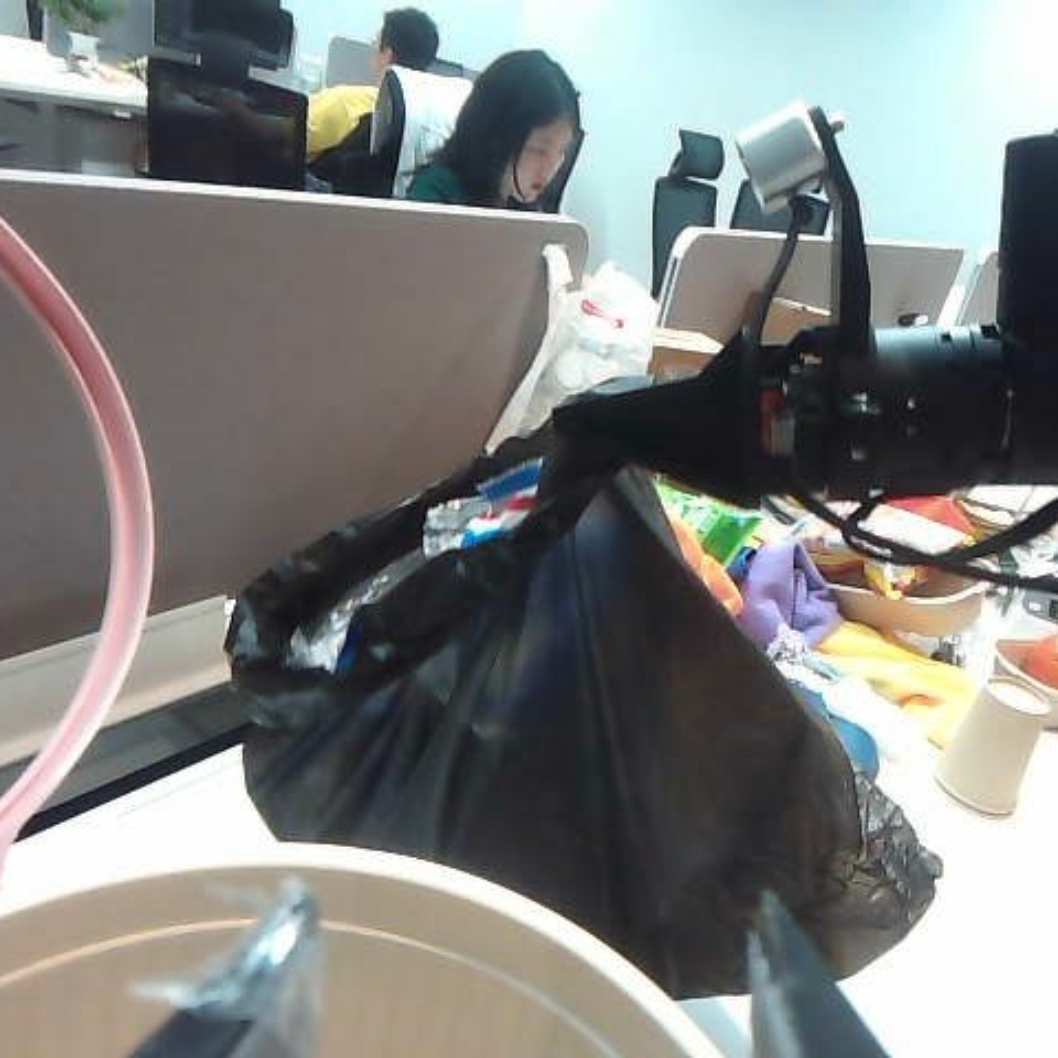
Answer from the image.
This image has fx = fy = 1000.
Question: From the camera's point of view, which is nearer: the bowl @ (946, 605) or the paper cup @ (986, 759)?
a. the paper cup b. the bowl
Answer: a.

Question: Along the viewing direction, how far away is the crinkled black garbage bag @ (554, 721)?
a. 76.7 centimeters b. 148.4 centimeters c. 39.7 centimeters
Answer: c.

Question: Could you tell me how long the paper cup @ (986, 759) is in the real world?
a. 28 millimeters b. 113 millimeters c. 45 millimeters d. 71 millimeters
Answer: b.

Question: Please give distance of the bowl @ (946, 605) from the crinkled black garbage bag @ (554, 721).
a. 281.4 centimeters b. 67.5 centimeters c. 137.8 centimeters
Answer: b.

